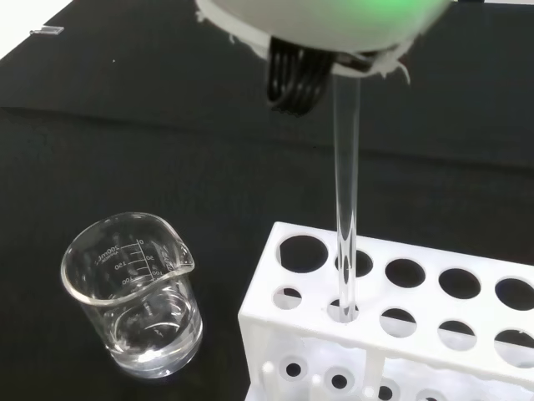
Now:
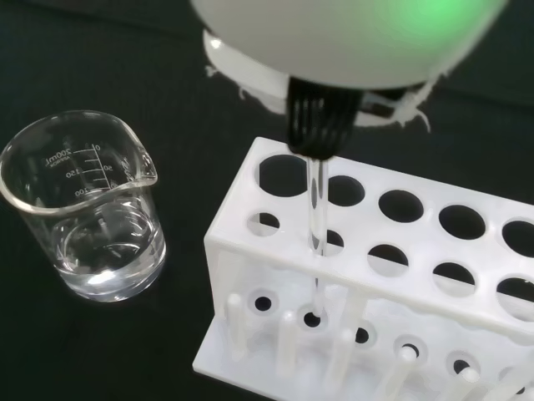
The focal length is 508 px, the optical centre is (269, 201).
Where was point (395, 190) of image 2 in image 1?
[399, 259]
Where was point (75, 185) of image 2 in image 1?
[122, 275]
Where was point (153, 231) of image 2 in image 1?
[191, 311]
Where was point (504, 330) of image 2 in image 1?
[504, 377]
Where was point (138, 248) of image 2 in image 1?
[179, 326]
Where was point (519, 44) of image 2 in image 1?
[504, 112]
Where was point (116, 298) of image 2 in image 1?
[162, 374]
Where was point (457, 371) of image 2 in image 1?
out of view
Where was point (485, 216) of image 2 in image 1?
[479, 277]
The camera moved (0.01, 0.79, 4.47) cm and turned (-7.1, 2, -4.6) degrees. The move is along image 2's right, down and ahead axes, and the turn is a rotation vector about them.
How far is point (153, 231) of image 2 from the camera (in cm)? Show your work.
Match in image 1: (191, 311)
Lens distortion: small
With the camera's turn undone = (191, 311) rotated by (7.1, -2, 4.6) degrees = (168, 240)
Disparity in x = 168 - 153 = 15 px
Pixels from centre = 168 - 269 = -101 px
Depth = (focal length * move right - pixels from centre * move ahead) / disparity = (508 * 0.01 - (-101) * 4.47) / 15 = (5.08 - (-451.47)) / 15 = 456.55 / 15 = 30.4 cm
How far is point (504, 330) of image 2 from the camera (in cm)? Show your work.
Match in image 1: (504, 377)
Lens distortion: small
With the camera's turn undone = (504, 377) rotated by (7.1, -2, 4.6) degrees = (463, 324)
Disparity in x = 463 - 504 = -41 px
Pixels from centre = 463 - 269 = 194 px
Depth = (focal length * move right - pixels from centre * move ahead) / disparity = (508 * 0.01 - 194 * 4.47) / (-41) = (5.08 - 867.18) / (-41) = -862.1 / (-41) = 21.0 cm
